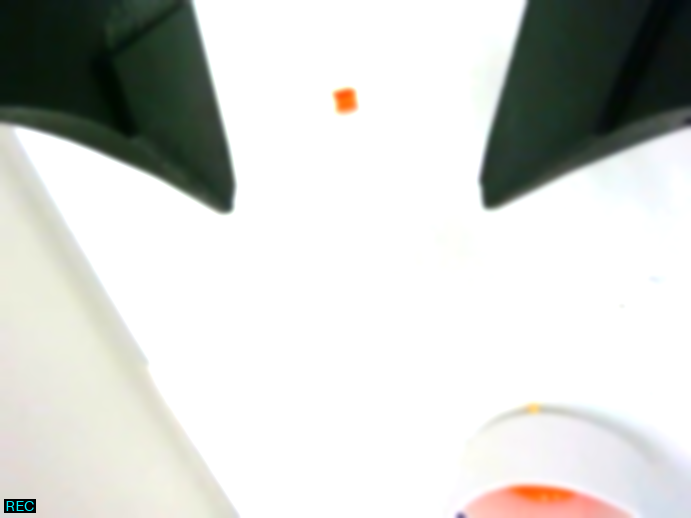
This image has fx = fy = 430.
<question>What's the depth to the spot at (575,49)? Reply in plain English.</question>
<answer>The estimated depth of the spot at (575,49) from the camera is 3.5in.</answer>
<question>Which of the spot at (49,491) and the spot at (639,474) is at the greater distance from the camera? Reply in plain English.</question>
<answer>Depth comparison of the spot at (49,491) and the spot at (639,474): the farther is the spot at (49,491).</answer>
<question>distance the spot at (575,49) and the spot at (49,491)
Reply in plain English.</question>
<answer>Between the spot at (575,49) and the spot at (49,491), the distance is 21.7in.</answer>
